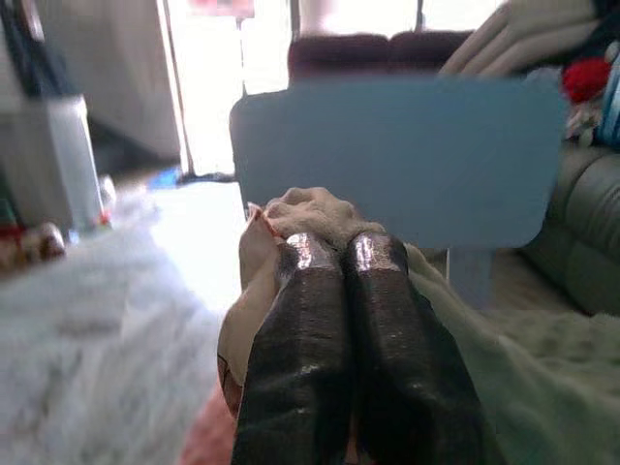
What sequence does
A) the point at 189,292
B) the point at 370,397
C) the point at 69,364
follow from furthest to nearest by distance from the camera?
the point at 189,292 → the point at 69,364 → the point at 370,397

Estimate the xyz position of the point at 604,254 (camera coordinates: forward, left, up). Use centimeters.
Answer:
(87.8, -64.8, -4.6)

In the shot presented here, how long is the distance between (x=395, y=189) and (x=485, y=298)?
166mm

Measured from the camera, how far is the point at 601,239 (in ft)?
2.891

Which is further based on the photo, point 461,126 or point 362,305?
point 461,126

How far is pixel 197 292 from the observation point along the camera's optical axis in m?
1.233

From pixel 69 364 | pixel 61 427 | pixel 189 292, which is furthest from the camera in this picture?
pixel 189 292

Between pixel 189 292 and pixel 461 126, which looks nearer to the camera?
pixel 461 126

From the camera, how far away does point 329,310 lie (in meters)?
0.064

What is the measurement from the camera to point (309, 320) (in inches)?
2.43

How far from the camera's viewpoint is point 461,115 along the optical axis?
416 millimetres

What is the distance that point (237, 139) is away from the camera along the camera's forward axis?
1.390 ft

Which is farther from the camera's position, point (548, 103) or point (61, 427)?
point (61, 427)

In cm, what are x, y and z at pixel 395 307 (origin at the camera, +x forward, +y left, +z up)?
(6.4, -1.3, -1.2)

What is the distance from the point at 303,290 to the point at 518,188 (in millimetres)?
431

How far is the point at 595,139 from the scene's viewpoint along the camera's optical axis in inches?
40.55

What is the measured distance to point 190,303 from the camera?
1.177m

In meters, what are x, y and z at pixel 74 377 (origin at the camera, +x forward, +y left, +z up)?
(0.913, 0.560, -0.335)

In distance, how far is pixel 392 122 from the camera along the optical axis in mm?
419

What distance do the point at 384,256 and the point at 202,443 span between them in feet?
0.839

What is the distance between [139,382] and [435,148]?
0.830 m

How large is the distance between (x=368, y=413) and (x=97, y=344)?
3.734ft
